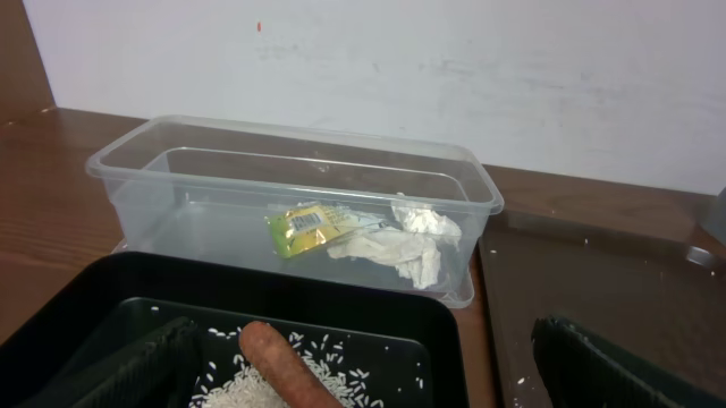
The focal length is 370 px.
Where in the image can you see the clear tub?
[285,138]

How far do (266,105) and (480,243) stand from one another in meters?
0.401

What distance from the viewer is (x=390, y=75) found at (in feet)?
1.831

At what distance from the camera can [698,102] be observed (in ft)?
1.795

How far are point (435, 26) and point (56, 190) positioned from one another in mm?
521

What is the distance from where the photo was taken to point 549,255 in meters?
0.412

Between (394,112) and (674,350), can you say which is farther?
(394,112)

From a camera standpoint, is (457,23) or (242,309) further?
(457,23)

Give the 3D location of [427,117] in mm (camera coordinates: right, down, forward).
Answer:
(98, -139, 586)

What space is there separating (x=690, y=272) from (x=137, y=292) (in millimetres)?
564

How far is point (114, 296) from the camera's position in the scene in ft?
0.918

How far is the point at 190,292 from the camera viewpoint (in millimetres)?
288

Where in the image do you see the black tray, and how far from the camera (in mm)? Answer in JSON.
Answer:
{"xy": [227, 292], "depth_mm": 286}

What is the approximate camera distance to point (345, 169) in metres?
0.402

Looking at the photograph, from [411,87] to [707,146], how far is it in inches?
18.91

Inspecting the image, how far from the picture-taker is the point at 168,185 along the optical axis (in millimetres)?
267

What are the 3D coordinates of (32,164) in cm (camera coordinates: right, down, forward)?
(-41.9, -5.0, 45.8)

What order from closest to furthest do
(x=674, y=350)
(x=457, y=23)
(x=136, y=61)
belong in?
(x=674, y=350) → (x=457, y=23) → (x=136, y=61)

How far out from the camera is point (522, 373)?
278 mm
